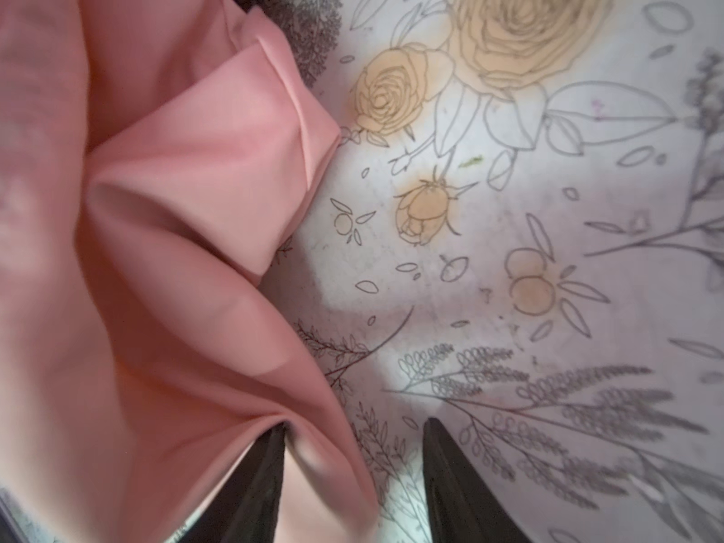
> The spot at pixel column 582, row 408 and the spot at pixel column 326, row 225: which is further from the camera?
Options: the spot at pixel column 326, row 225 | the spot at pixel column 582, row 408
the spot at pixel column 326, row 225
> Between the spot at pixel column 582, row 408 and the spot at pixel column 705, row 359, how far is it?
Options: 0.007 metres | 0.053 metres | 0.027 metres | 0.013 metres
0.027 metres
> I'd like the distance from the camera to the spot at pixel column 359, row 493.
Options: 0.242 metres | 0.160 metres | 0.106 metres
0.106 metres
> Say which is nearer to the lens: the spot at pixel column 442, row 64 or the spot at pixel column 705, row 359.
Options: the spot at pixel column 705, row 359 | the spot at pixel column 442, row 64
the spot at pixel column 705, row 359
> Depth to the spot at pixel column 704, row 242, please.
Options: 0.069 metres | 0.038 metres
0.069 metres
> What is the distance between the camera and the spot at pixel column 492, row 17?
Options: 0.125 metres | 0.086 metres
0.086 metres
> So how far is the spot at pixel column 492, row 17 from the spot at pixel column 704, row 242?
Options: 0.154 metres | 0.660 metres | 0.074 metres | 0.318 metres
0.074 metres
